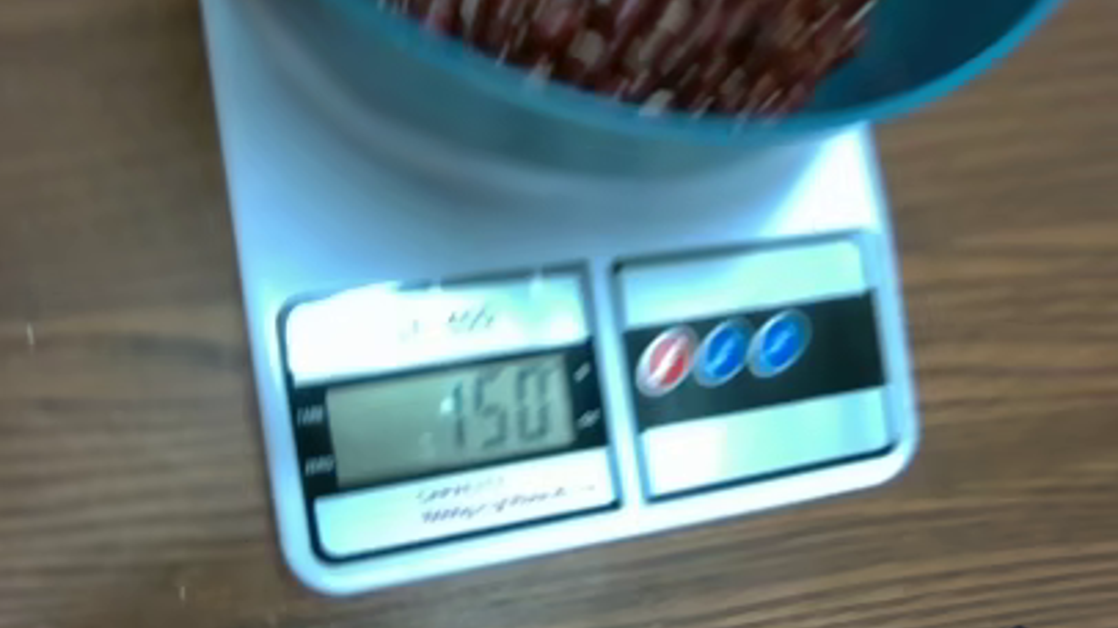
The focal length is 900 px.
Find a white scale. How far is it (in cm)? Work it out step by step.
Pixel: (585, 362)
Opposite edges: (238, 243), (871, 154)
Apparent span = sqrt((871 - 238)^2 + (243 - 154)^2) = 639 px
Actual span ≈ 15.1 cm
Distance = focal length * actual span / apparent span = 900 * 15.1 / 639 = 21.3 cm
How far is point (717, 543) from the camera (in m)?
0.222
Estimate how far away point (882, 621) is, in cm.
22.9
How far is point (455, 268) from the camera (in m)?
0.196
